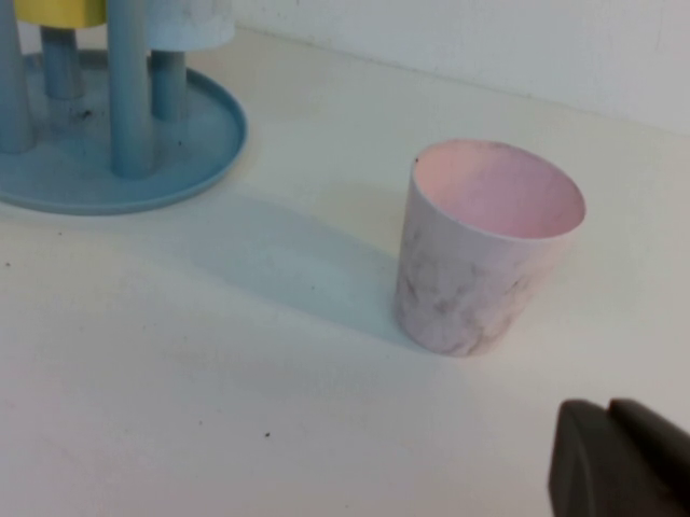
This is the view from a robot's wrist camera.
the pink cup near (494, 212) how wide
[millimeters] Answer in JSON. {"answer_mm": 69}
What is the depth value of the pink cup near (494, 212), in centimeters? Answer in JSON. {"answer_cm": 35.2}
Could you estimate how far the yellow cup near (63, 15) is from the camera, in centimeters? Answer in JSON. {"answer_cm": 39.5}
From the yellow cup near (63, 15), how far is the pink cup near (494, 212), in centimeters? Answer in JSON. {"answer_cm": 28.1}
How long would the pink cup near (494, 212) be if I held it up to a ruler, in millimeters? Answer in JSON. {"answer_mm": 108}
